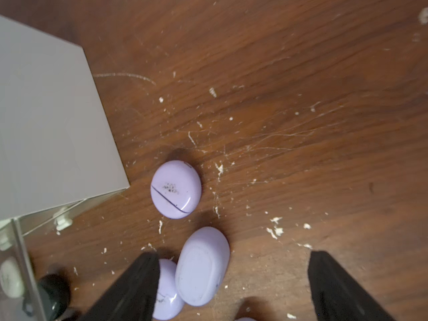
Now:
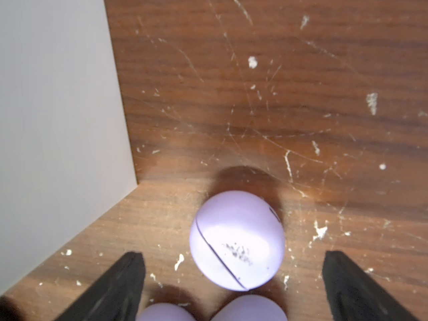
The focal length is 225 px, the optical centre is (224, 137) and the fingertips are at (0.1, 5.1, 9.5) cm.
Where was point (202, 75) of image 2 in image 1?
[144, 115]
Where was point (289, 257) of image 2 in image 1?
[211, 193]
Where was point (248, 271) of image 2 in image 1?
[179, 198]
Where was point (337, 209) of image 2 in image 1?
[222, 151]
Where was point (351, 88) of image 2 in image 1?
[202, 90]
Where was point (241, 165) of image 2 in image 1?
[172, 150]
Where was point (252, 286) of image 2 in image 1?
[187, 209]
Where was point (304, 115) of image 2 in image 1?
[188, 111]
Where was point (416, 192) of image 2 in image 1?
[252, 123]
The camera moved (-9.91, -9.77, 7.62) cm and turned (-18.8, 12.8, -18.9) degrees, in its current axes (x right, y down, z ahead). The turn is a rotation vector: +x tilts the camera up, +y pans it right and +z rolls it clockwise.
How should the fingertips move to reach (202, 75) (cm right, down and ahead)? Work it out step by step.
Same point in image 1: (144, 115)
Lens distortion: small
With the camera's turn undone = (144, 115) rotated by (18.8, -12.8, 18.9) degrees = (96, -14)
Parallax in x = 96 - 202 = -106 px
Pixels from centre = 96 - 224 = -128 px
Depth = (focal length · move right - pixels from centre · move ahead) / parallax = (225 · (-9.91) - (-128) · 7.62) / (-106) = (-2229.75 - (-975.36)) / (-106) = -1254.39 / (-106) = 11.8 cm
Right of the camera ≈ -1.1 cm
Down from the camera ≈ -3.1 cm
Offset = (right, down, depth) - fingertips = (-1.1, -3.1, 11.8) - (0.1, 5.1, 9.5) = (-1.2, -8.2, 2.3) cm
Between the fingers? no
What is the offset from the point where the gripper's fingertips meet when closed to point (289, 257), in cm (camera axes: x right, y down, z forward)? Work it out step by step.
Same point in image 1: (211, 193)
Lens distortion: small
With the camera's turn undone = (211, 193) rotated by (18.8, -12.8, 18.9) degrees = (155, 104)
Parallax in y = 104 - 257 = -153 px
Pixels from centre = 104 - 137 = -33 px
Depth = (focal length · move down - pixels from centre · move ahead) / parallax = (225 · (-9.77) - (-33) · 7.62) / (-153) = (-2198.25 - (-251.46)) / (-153) = -1946.79 / (-153) = 12.7 cm
Right of the camera ≈ 3.7 cm
Down from the camera ≈ 6.3 cm
Offset = (right, down, depth) - fingertips = (3.7, 6.3, 12.7) - (0.1, 5.1, 9.5) = (3.6, 1.2, 3.2) cm
Between the fingers? no
